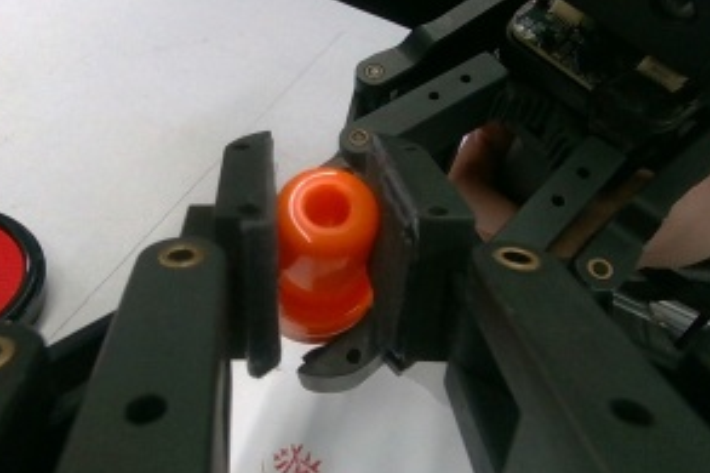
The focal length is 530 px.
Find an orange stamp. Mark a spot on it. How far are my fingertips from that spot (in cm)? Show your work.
Where the fingertips would meet: at (306, 207), depth ~ 10.8 cm
Orange stamp: at (323, 258), depth ~ 9.9 cm
Ahead = object depth - fingertip depth = 9.9 - 10.8 = -0.9 cm
Right of the fingertips ~ 0.3 cm
Down from the fingertips ~ 1.0 cm
Total distance = sqrt(ahead**2 + right**2 + down**2) = sqrt((-0.9)**2 + 0.3**2 + 1.0**2) = 1.4 cm
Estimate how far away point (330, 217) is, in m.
0.101
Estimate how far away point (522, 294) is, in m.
0.069
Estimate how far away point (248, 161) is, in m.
0.099
